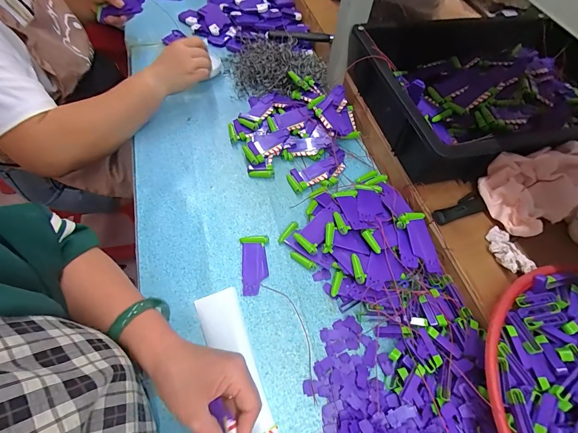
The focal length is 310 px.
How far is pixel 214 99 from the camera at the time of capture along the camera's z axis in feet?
2.13

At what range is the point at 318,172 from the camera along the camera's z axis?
53.1cm

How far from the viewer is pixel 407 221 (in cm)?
44.8

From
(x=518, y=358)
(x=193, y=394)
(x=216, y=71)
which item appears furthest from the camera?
(x=216, y=71)

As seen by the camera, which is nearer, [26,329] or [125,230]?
[26,329]

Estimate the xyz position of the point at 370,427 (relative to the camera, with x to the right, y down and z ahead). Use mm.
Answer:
(93, 240, 347)

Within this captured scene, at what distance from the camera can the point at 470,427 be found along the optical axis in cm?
34.5

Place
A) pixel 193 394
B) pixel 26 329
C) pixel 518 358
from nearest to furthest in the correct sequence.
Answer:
pixel 26 329 → pixel 193 394 → pixel 518 358

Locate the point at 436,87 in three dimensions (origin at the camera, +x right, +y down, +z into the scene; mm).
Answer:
(265, -232, 552)

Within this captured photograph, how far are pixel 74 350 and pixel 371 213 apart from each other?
15.26 inches

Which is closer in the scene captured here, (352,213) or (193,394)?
(193,394)

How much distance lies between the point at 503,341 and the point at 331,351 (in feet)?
0.64

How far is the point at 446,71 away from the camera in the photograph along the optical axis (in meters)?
0.58

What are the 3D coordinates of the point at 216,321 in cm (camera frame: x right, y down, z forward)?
(-9.7, 14.0, 40.7)

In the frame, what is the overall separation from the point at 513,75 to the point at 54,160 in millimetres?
812

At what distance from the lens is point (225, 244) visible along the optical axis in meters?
0.47

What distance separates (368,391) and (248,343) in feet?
0.52

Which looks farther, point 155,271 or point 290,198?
point 290,198

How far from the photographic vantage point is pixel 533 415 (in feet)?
1.00

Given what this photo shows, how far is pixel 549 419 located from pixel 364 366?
0.598 ft

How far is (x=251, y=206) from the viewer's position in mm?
507

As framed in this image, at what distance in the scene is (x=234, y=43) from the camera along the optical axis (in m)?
0.71

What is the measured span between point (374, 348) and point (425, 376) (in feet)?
0.21
